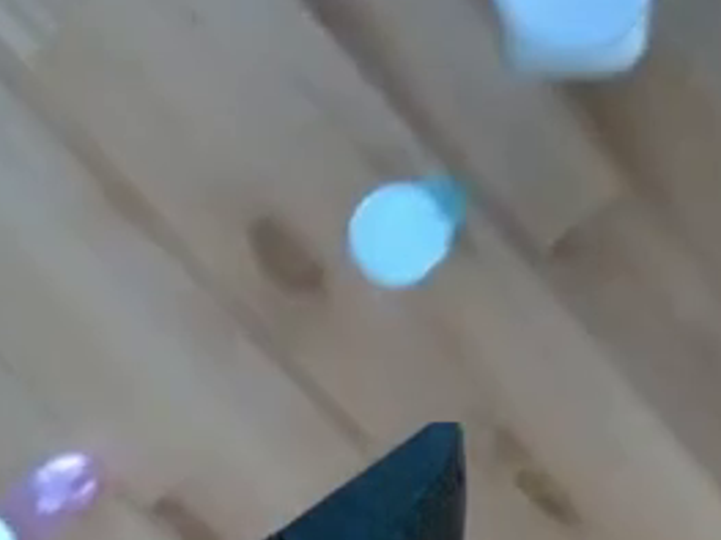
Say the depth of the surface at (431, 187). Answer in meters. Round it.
The depth is 0.31 meters.
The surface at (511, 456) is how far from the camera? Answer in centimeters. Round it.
32 centimeters or so.
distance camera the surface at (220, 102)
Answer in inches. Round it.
Around 13 inches.
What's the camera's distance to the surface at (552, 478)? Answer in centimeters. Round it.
32 centimeters.
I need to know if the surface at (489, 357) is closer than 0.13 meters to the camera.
No.
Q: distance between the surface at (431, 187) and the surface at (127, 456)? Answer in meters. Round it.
I get 0.16 meters.
